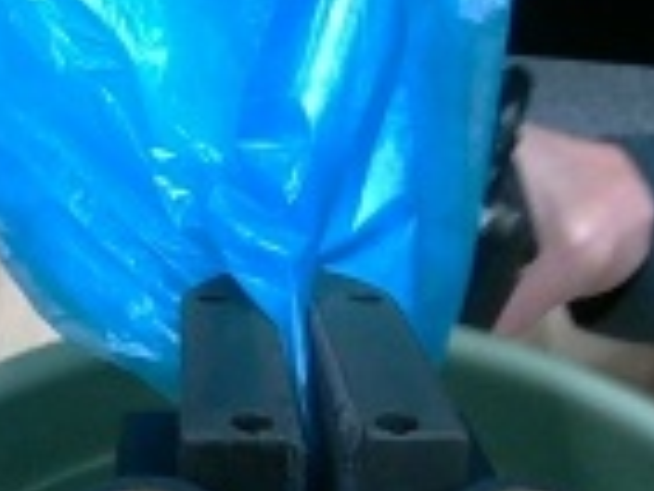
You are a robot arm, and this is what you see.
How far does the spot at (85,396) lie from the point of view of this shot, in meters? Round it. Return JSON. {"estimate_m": 0.19}
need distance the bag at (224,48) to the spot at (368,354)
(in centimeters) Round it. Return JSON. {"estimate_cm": 7}
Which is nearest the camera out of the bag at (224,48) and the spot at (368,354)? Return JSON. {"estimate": "spot at (368,354)"}
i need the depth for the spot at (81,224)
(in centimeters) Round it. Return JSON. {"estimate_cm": 14}
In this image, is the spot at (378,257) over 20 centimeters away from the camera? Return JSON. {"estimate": false}
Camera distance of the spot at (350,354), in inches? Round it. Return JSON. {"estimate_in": 4}
